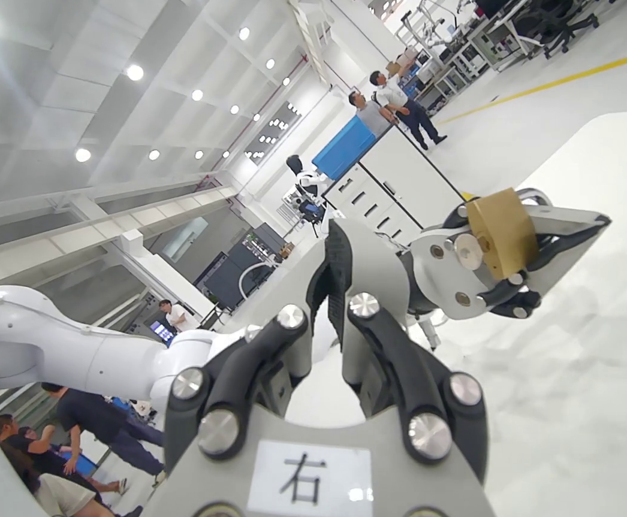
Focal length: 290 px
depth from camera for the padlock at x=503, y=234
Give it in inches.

6.2

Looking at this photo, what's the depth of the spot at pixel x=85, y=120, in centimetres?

308.3

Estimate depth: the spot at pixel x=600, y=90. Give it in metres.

1.729

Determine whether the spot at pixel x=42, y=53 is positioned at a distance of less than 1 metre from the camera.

no

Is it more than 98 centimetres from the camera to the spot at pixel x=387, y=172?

yes

